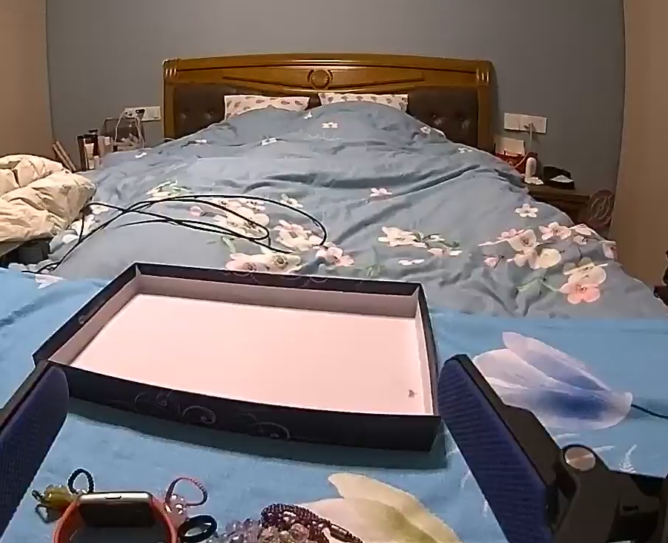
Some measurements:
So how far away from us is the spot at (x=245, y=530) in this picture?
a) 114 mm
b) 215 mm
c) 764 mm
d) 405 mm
b
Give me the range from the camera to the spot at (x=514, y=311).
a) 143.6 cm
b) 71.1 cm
b
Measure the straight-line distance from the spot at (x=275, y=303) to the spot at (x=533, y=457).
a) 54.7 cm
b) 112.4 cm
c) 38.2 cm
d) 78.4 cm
c
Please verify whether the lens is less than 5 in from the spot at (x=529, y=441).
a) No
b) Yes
b
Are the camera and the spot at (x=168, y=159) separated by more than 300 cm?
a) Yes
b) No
b
